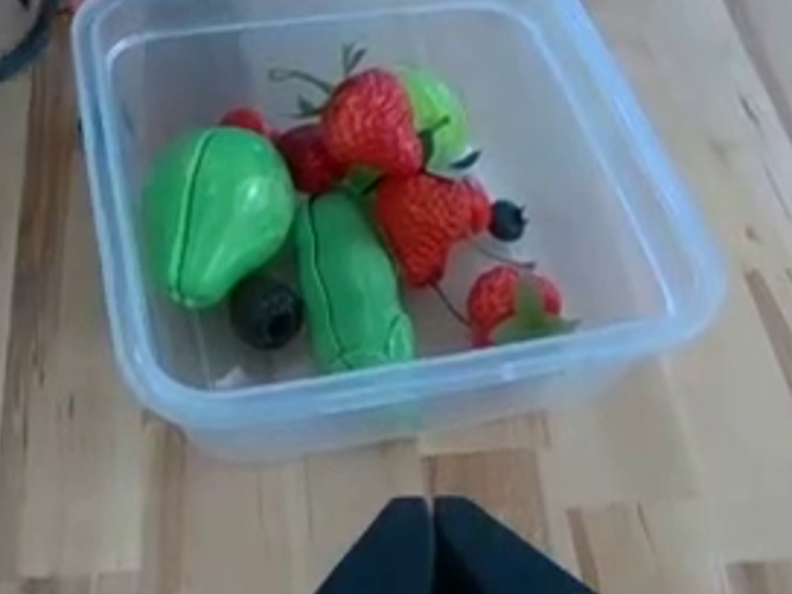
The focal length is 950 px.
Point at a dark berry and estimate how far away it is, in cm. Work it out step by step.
Location: (263, 301)
Edge pixels: (231, 311), (304, 311)
Span in the image = 304 − 231 = 73 px
Real span ≈ 2.5 cm
Distance = focal length × real span / span in the image = 950 × 2.5 / 73 = 32.5 cm
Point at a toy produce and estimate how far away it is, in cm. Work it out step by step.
Location: (219, 187)
Edge pixels: (158, 158), (263, 263)
Span in the image = √((263 − 158)² + (263 − 158)²) = 148 px
Real span ≈ 4.9 cm
Distance = focal length × real span / span in the image = 950 × 4.9 / 148 = 31.5 cm
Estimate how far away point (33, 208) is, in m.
0.346
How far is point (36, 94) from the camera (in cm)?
37.5
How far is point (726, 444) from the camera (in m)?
0.321
